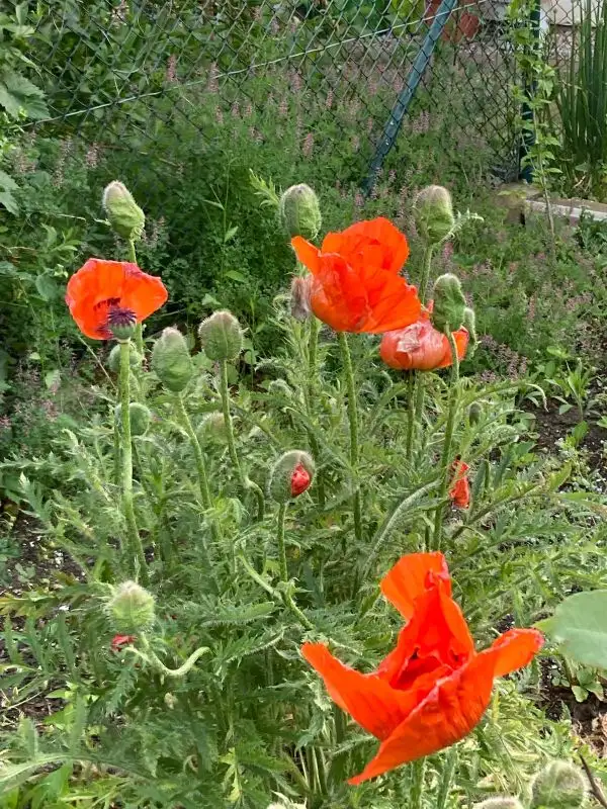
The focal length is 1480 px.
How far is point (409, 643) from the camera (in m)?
0.70
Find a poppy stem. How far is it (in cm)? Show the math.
Position in the image: (129, 463)
Edges: (121, 342), (144, 585)
Apparent size = sqrt((144 - 121)**2 + (585 - 342)**2) = 244 px
Physical size ~ 16.2 cm
Depth = focal length * physical size / apparent size = 1480 * 16.2 / 244 = 98.3 cm
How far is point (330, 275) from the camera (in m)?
0.96
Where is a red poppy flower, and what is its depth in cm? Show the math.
Position in the image: (423, 669)
Edges: (350, 783), (459, 609)
Apparent size = sqrt((459 - 350)**2 + (783 - 609)**2) = 205 px
Physical size ~ 9.5 cm
Depth = focal length * physical size / apparent size = 1480 * 9.5 / 205 = 68.6 cm
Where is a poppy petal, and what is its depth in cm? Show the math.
Position in the image: (437, 718)
Edges: (352, 784), (494, 667)
Apparent size = sqrt((494 - 352)**2 + (784 - 667)**2) = 184 px
Physical size ~ 8.4 cm
Depth = focal length * physical size / apparent size = 1480 * 8.4 / 184 = 67.6 cm
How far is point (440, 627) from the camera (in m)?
0.70
